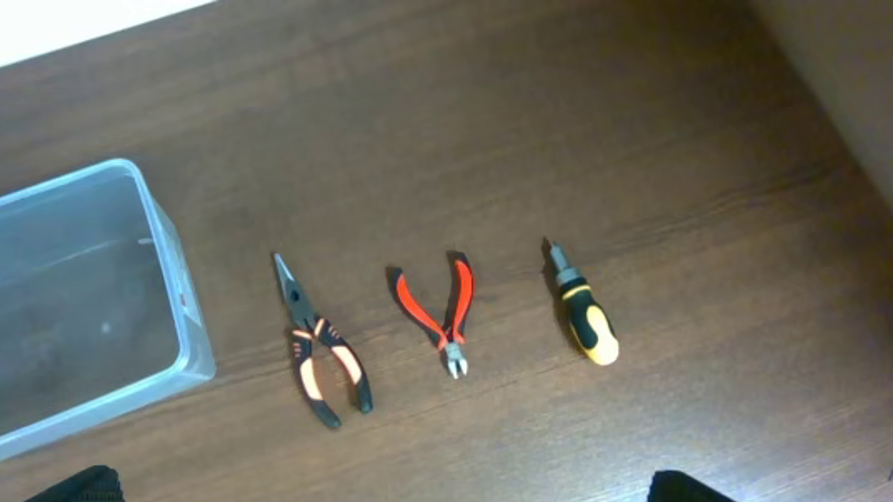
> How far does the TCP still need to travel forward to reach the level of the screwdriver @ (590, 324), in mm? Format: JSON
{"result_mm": 335}
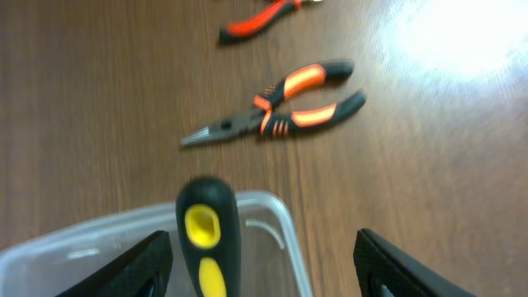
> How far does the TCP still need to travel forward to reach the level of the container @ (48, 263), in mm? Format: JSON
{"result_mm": 118}
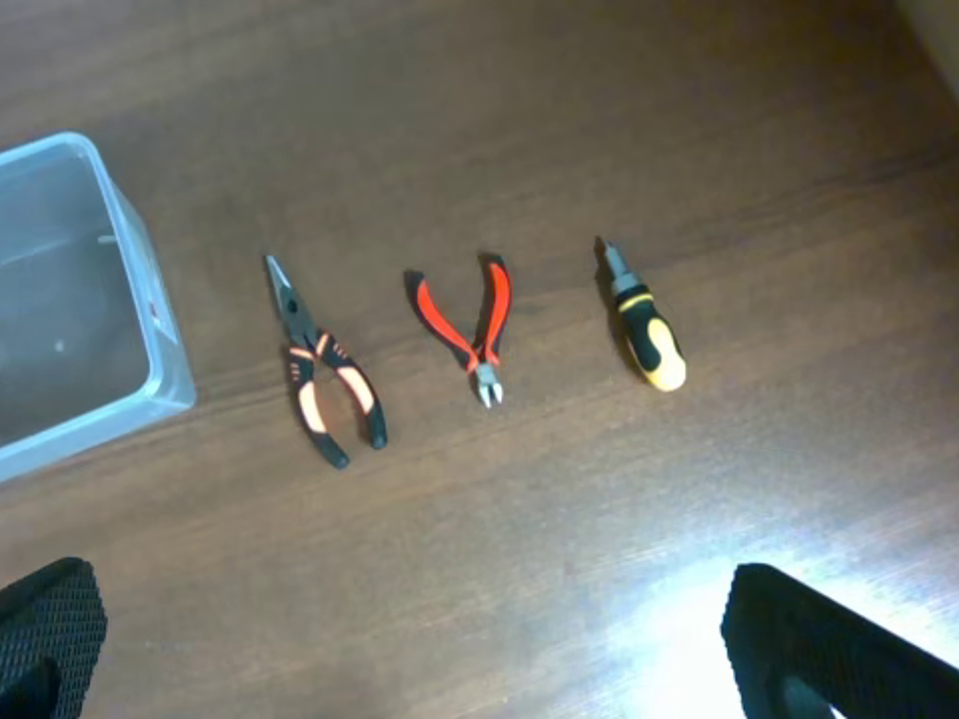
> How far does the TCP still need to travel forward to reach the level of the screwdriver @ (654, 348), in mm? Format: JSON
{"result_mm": 340}
